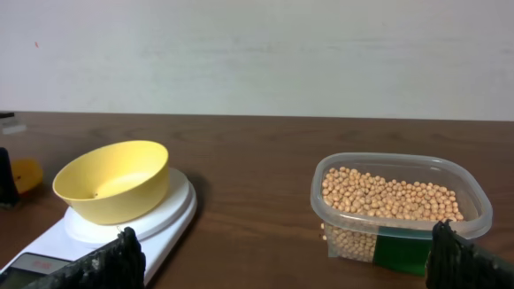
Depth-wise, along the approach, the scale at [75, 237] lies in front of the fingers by 17.2 centimeters.
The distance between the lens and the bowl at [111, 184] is 35.7 centimeters.
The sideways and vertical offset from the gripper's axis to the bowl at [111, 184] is 21.3 centimeters left and 10.8 centimeters down.
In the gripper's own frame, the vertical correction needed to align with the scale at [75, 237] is 13.7 centimeters down.
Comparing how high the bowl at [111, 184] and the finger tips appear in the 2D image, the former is higher.
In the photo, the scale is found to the left of the gripper.
